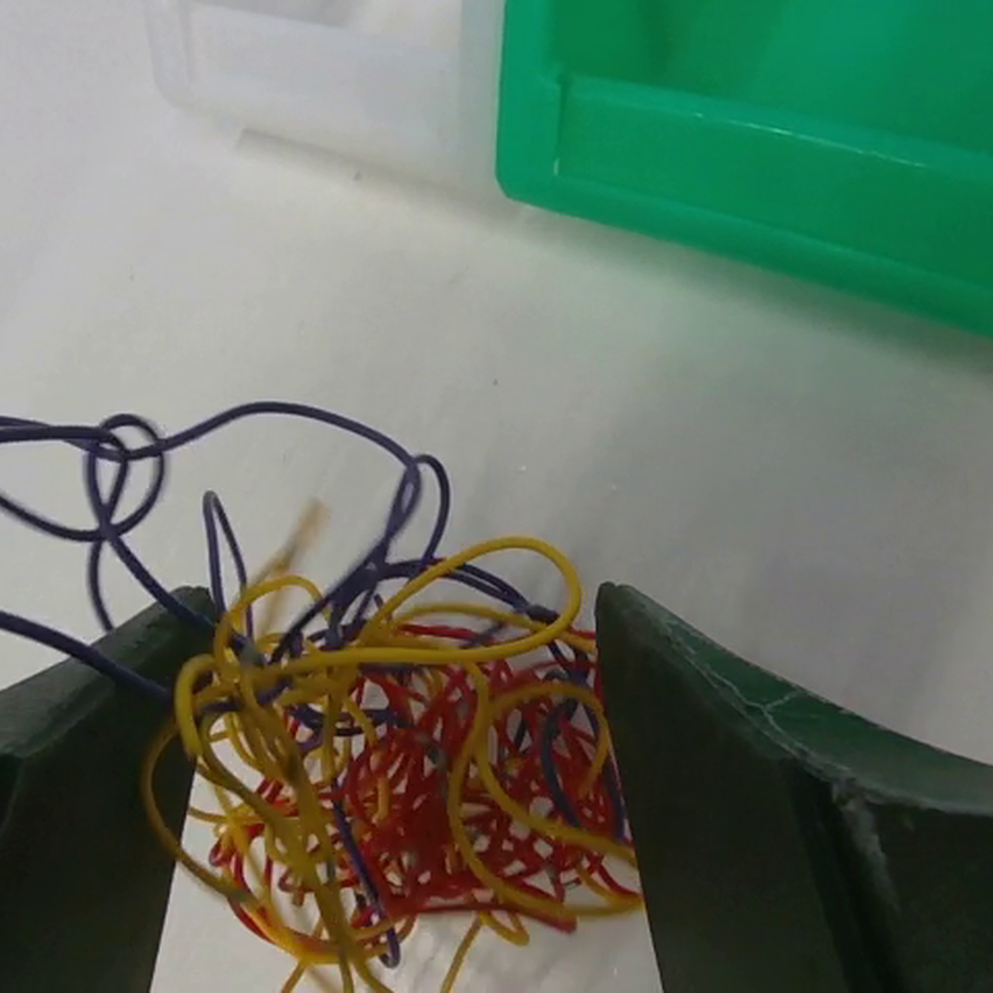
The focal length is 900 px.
With the gripper as reference, the green tray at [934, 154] sits to the right.
Aligning the TCP with the white bin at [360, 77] requires a shift to the left.
The approach depth from the fingertips to the green tray is about 60 mm.
